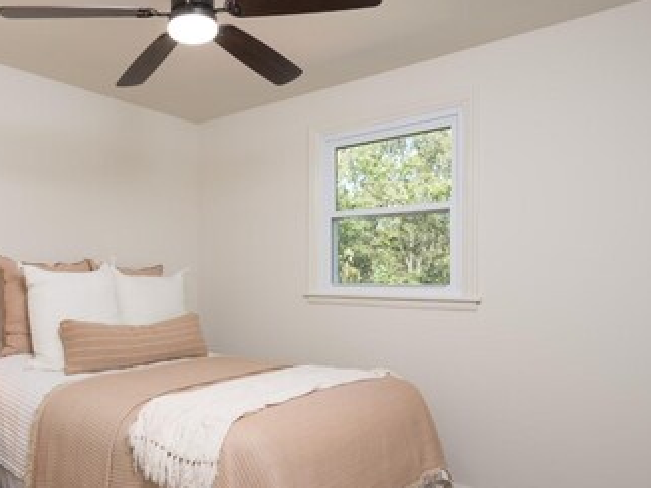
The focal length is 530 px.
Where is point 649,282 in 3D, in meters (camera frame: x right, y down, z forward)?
(1.37, 0.19, 2.72)

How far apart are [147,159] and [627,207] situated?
2.91m

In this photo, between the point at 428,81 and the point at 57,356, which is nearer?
the point at 57,356

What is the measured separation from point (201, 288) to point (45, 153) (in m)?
1.61

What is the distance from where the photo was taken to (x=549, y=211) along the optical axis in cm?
296

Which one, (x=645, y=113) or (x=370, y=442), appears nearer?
(x=370, y=442)

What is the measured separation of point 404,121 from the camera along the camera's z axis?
3.43 metres

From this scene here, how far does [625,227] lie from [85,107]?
313cm

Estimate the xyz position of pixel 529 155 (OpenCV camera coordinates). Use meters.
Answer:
(0.97, -0.42, 3.03)

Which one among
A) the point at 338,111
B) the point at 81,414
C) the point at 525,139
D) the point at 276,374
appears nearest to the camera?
the point at 81,414

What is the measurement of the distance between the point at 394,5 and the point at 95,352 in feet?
7.20

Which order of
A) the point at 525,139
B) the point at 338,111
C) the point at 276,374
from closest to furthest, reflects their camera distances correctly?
1. the point at 276,374
2. the point at 525,139
3. the point at 338,111

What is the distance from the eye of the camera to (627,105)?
2818mm

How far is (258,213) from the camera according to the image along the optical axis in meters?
3.95

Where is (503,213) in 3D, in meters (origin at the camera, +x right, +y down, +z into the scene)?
(0.87, -0.14, 3.07)

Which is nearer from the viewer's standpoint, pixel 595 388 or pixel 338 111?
pixel 595 388

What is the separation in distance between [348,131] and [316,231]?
2.20 ft

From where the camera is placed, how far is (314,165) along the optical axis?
370cm

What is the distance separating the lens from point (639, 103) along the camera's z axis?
2796mm

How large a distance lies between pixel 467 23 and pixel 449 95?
1.45ft

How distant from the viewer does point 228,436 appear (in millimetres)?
1625

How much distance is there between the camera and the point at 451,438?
10.2 ft

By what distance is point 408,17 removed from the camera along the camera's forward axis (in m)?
2.78
